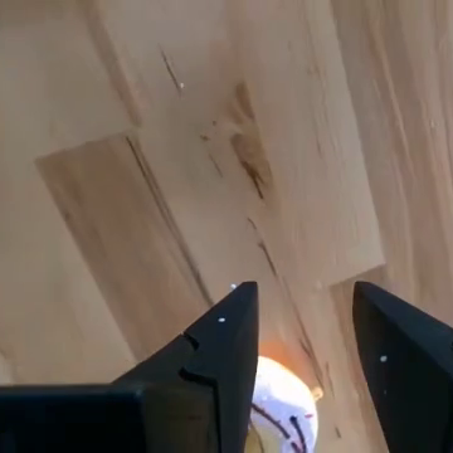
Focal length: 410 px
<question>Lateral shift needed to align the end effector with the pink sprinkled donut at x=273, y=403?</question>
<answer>Something like 1.1 centimeters to the left.</answer>
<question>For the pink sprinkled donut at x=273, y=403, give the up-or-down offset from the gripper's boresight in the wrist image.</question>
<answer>Shift 8.4 centimeters down to line up.</answer>
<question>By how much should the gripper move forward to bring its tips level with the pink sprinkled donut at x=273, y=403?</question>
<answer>Around 5.0 centimeters forward.</answer>
